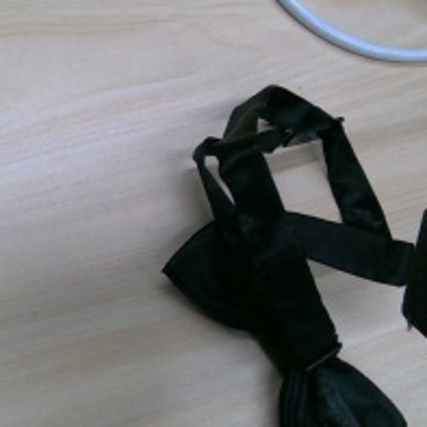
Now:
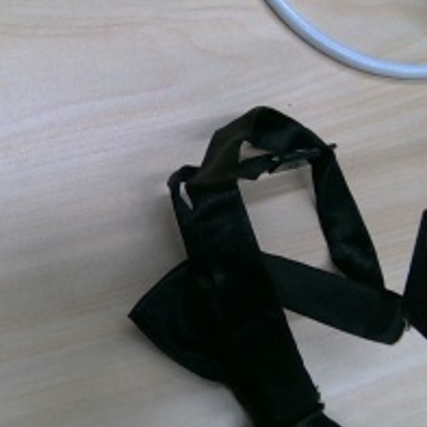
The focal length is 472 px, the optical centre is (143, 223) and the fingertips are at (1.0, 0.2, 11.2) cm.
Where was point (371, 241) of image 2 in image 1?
[380, 206]
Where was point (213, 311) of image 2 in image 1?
[239, 259]
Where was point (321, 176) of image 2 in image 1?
[332, 148]
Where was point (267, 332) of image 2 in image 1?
[289, 276]
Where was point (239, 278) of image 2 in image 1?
[261, 228]
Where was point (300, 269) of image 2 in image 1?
[316, 223]
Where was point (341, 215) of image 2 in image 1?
[351, 182]
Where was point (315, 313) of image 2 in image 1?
[331, 261]
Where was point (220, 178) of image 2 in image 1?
[242, 141]
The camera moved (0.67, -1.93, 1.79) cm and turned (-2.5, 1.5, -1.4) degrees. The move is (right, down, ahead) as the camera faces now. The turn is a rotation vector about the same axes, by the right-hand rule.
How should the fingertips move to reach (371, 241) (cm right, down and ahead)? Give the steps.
Same point in image 1: (380, 206)
Lens distortion: small
Corrected for the turn = (380, 206) rotated by (2.5, -1.5, 1.4) degrees = (366, 191)
Shift in y = 191 - 241 = -50 px
Pixels from centre = 191 - 223 = -32 px
Depth = (focal length × move down - pixels from centre × move ahead) / shift = (472 × (-1.93) - (-32) × 1.79) / (-50) = (-910.96 - (-57.28)) / (-50) = -853.68 / (-50) = 17.1 cm
Right of the camera = (x - centre x) × depth / focal length = (371 - 143) × 17.1 / 472 = 8.3 cm
Down from the camera = (y - centre y) × depth / focal length = (241 - 223) × 17.1 / 472 = 0.7 cm
From the fingertips = (right, down, depth) - fingertips = (8.3, 0.7, 17.1) - (1.0, 0.2, 11.2) = (7.3, 0.5, 5.9) cm
Between the fingers? no
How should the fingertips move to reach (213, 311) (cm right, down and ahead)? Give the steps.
Same point in image 1: (239, 259)
Lens distortion: small
Corrected for the turn = (239, 259) rotated by (2.5, -1.5, 1.4) degrees = (225, 240)
Shift in y = 240 - 311 = -71 px
Pixels from centre = 240 - 223 = 17 px
Depth = (focal length × move down - pixels from centre × move ahead) / shift = (472 × (-1.93) - 17 × 1.79) / (-71) = (-910.96 - 30.43) / (-71) = -941.39 / (-71) = 13.3 cm
Right of the camera = (x - centre x) × depth / focal length = (213 - 143) × 13.3 / 472 = 2.0 cm
Down from the camera = (y - centre y) × depth / focal length = (311 - 223) × 13.3 / 472 = 2.5 cm
From the fingertips = (right, down, depth) - fingertips = (2.0, 2.5, 13.3) - (1.0, 0.2, 11.2) = (1.0, 2.3, 2.1) cm
Between the fingers? no
